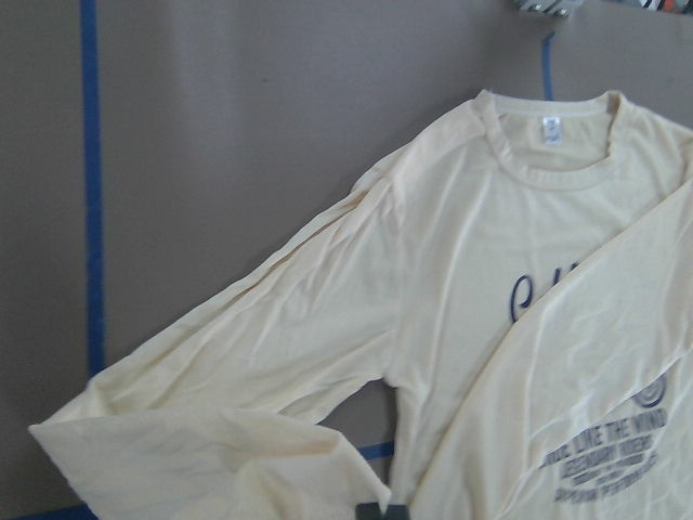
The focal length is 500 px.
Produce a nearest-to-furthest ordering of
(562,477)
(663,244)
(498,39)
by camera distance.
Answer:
(562,477)
(498,39)
(663,244)

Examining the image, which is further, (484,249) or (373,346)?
(484,249)

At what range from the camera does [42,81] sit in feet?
1.050

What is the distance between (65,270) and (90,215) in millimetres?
38

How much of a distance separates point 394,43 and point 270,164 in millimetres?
155

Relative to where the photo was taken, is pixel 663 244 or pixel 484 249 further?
pixel 663 244

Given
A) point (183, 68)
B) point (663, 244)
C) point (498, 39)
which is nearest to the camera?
point (183, 68)

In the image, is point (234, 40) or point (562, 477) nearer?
point (234, 40)

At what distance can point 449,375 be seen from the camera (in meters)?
0.394

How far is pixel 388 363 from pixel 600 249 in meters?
0.242

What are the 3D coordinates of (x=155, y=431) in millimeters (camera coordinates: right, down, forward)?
(-97, 85, 254)

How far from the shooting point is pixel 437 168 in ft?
1.366

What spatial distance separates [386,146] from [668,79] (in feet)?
1.173

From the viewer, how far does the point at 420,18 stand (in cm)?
43.2

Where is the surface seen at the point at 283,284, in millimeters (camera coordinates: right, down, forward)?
(-45, 15, 354)

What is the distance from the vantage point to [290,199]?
1.214 ft

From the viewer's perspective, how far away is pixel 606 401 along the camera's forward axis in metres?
0.446

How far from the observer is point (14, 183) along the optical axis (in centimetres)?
30.8

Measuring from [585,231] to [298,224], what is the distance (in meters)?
0.274

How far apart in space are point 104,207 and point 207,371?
12.5 centimetres

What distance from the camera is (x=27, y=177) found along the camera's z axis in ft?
1.019

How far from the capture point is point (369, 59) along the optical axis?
1.342ft

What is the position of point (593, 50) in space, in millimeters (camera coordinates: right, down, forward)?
(247, -213, 502)
